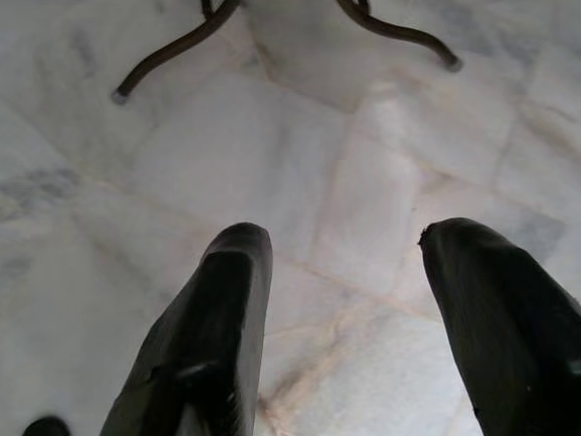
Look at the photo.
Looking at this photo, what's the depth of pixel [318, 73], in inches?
Maybe 30.4 in.
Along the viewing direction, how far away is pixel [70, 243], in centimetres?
That's 64.3 cm.
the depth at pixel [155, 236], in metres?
I'd say 0.654 m.
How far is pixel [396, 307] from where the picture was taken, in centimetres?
It's roughly 63.9 cm from the lens.
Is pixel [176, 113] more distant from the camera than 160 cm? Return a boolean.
false
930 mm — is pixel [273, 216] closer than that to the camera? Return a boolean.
true
